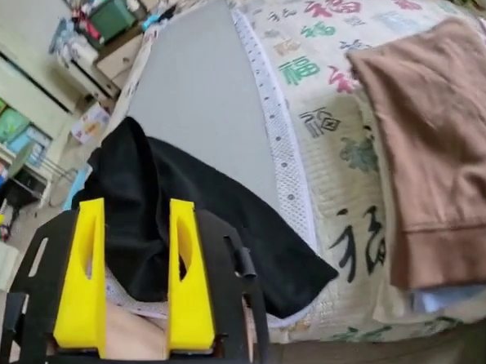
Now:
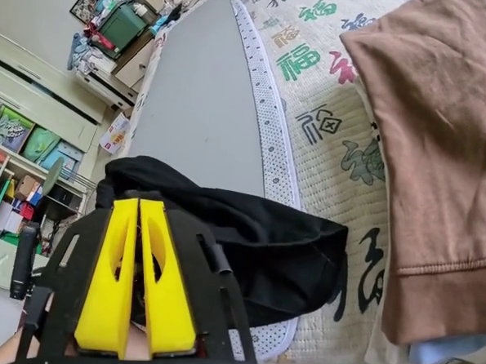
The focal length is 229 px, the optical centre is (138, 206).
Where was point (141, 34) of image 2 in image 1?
[129, 29]
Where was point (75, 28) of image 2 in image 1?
[63, 13]
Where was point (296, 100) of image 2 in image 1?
[298, 101]
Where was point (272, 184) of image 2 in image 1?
[281, 168]
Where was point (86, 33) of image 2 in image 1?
[73, 19]
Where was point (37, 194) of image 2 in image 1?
[0, 177]
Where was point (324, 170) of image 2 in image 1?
[326, 160]
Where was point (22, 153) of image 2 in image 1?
out of view
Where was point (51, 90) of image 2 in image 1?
[26, 71]
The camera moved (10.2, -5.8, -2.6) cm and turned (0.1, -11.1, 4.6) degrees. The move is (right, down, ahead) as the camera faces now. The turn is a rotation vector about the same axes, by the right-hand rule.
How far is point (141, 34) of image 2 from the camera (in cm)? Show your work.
Same point in image 1: (129, 29)
Lens distortion: too large to triangulate
Depth ≈ 185.8 cm
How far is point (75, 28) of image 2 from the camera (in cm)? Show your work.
Same point in image 1: (63, 13)
Lens distortion: too large to triangulate
Depth ≈ 219.0 cm
